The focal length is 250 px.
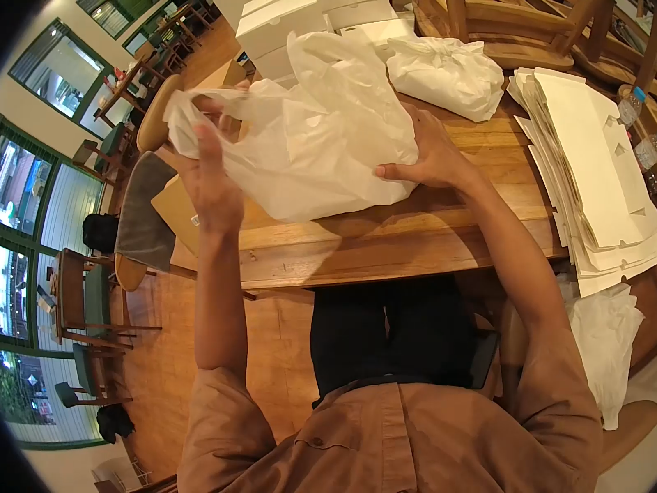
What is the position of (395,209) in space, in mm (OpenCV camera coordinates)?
(104, -58, 382)

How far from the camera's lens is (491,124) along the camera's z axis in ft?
1.179

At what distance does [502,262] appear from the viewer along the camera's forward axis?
275mm

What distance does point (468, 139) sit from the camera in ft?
1.216

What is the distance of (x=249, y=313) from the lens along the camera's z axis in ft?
4.129

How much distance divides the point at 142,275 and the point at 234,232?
65.5 centimetres

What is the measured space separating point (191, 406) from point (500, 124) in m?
0.672

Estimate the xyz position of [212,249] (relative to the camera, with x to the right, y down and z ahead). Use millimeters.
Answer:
(-114, 3, 231)

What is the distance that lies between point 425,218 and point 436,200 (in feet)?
0.115

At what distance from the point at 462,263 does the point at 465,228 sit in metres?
0.054

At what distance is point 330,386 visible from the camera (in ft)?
1.826

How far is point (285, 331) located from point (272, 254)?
84.6 centimetres

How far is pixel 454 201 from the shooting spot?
35.5 centimetres

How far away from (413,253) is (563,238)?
0.843 feet

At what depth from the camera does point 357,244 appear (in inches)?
15.28

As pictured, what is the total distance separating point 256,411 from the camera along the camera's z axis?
27.1 centimetres

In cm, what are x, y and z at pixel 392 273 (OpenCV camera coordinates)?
(9.3, 3.9, 36.2)

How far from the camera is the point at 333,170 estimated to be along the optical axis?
0.242 metres
